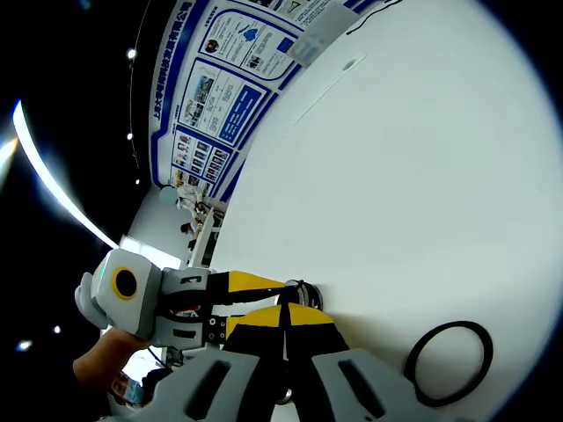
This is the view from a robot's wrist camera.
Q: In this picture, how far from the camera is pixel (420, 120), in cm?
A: Approximately 10.3 cm.
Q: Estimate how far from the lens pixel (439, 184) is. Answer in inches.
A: About 3.2 in from the camera.
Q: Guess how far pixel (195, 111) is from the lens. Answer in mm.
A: Roughly 2081 mm.
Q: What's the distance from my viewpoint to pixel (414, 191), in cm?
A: 9.7 cm or so.
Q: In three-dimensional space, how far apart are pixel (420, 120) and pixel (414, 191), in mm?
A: About 66 mm apart.
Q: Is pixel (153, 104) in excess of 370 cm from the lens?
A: no
